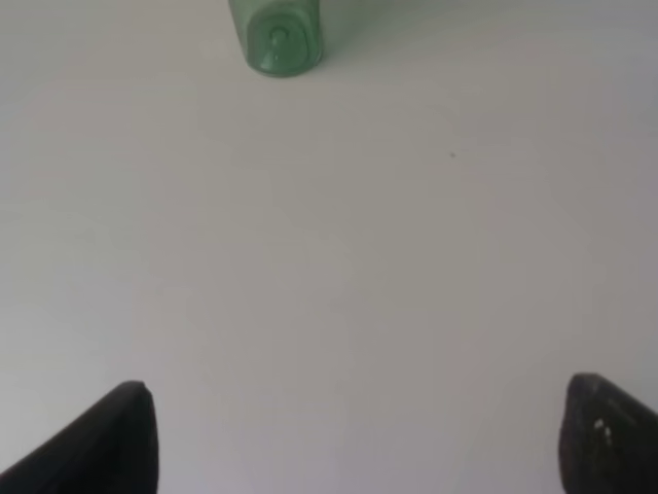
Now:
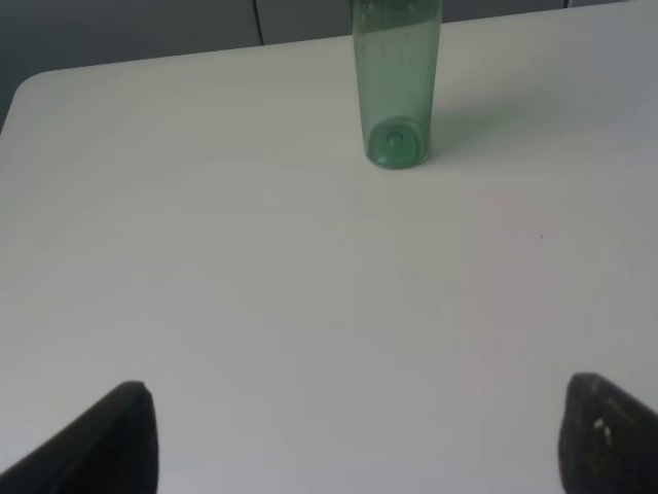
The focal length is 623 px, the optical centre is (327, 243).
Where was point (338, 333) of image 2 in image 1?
[235, 304]
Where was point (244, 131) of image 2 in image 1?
[87, 32]
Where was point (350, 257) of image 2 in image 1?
[239, 204]
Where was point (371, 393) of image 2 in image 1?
[277, 373]
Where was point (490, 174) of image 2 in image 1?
[394, 76]
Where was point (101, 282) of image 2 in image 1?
out of view
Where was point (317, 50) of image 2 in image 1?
out of view
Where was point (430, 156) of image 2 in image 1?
[323, 56]
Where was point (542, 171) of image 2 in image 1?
[452, 67]
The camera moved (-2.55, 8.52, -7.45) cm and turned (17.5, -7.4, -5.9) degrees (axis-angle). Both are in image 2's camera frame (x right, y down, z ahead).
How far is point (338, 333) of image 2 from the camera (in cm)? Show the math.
Same point in image 1: (235, 304)
Lens distortion: small
With the camera's turn undone = (235, 304) rotated by (-17.5, 7.4, 5.9) degrees = (296, 500)
Disparity in y = 500 - 333 = 167 px
Pixels from centre = 500 - 243 = 257 px
Depth = (focal length * move down - pixels from centre * move ahead) / disparity = (623 * 8.52 - 257 * (-7.45)) / 167 = (5307.96 - (-1914.65)) / 167 = 7222.61 / 167 = 43.2 cm
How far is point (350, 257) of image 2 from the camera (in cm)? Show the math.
Same point in image 1: (239, 204)
Lens distortion: small
With the camera's turn undone = (239, 204) rotated by (-17.5, 7.4, 5.9) degrees = (314, 392)
Disparity in y = 392 - 257 = 135 px
Pixels from centre = 392 - 243 = 149 px
Depth = (focal length * move down - pixels from centre * move ahead) / disparity = (623 * 8.52 - 149 * (-7.45)) / 135 = (5307.96 - (-1110.05)) / 135 = 6418.01 / 135 = 47.5 cm
